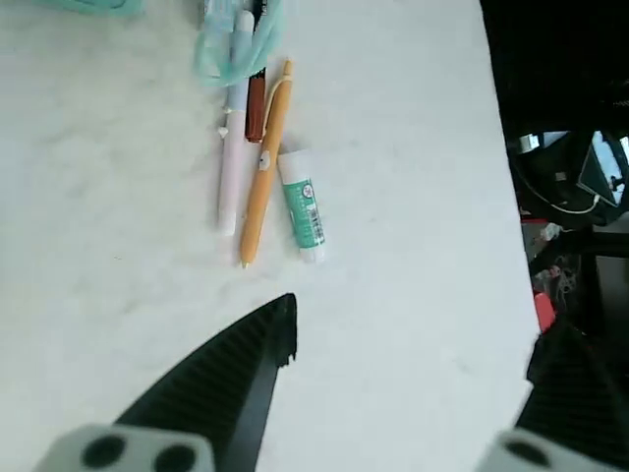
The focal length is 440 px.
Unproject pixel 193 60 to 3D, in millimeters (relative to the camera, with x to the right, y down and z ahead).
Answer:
(-81, -108, 273)

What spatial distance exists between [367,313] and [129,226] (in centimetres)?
21.3

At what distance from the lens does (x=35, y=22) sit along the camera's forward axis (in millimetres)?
222

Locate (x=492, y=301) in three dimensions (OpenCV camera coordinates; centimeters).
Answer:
(19.4, 7.5, 51.2)

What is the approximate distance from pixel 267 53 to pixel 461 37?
22.2 cm

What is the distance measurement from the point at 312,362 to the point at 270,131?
18.3 centimetres

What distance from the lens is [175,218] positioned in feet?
0.908

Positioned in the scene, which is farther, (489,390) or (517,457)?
(489,390)

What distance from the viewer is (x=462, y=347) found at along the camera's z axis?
486 millimetres

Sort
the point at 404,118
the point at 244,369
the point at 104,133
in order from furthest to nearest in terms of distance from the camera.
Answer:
the point at 404,118 → the point at 104,133 → the point at 244,369

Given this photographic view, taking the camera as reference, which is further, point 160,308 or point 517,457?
point 160,308

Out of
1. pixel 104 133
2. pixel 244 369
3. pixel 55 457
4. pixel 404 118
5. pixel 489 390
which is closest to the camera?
pixel 55 457

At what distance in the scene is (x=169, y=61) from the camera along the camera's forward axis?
26.4 centimetres

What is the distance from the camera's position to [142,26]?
0.829ft

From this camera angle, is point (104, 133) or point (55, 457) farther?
point (104, 133)

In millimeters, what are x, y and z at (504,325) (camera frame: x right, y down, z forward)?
(216, 108, 534)

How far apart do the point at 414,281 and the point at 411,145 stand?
5.06 inches

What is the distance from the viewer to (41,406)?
24.1cm

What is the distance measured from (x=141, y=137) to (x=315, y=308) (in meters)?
0.180

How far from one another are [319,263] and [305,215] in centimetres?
5.0

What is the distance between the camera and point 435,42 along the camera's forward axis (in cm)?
40.6

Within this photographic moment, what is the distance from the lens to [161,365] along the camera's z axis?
0.921 ft

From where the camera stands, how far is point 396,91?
382mm
